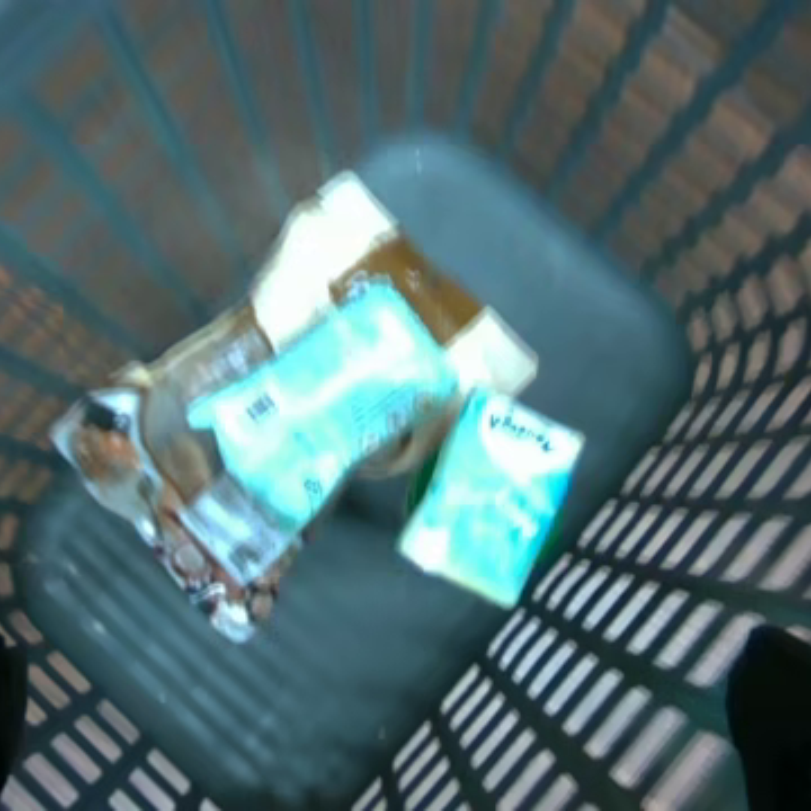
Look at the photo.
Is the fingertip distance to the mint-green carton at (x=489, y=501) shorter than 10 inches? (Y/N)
Y
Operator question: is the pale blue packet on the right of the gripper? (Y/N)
N
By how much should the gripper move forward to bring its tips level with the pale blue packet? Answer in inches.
10.5
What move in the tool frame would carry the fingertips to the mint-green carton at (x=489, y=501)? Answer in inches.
2.2 to the right, 3.7 down and 7.1 forward
